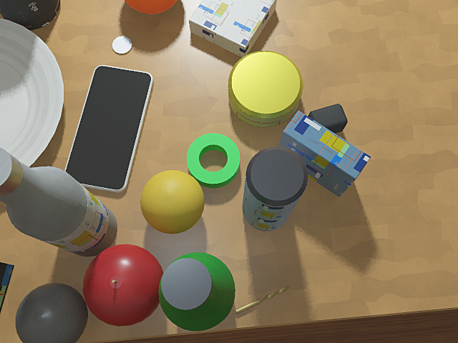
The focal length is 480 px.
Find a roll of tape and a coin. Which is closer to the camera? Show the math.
Roll of tape: pixel (207, 146), depth ≈ 53.6 cm
Coin: pixel (122, 45), depth ≈ 59.0 cm
Compare the depths: 53.6 < 59.0
Closer to the camera: roll of tape
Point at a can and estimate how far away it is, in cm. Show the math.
Position in the image: (273, 187)
Edge pixels: (244, 186), (303, 192)
Apparent span = √((303 - 244)² + (192 - 186)²) = 59 px
True span ≈ 5.0 cm
Depth = focal length · true span / apparent span = 480 · 5.0 / 59 = 40.7 cm
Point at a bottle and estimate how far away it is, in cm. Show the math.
Position in the image: (55, 208)
Edge pixels: (39, 240), (65, 172)
Apparent span = √((65 - 39)² + (240 - 172)²) = 73 px
True span ≈ 5.8 cm
Depth = focal length · true span / apparent span = 480 · 5.8 / 73 = 38.1 cm
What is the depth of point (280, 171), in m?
0.405
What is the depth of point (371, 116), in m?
0.564
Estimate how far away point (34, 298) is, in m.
0.447
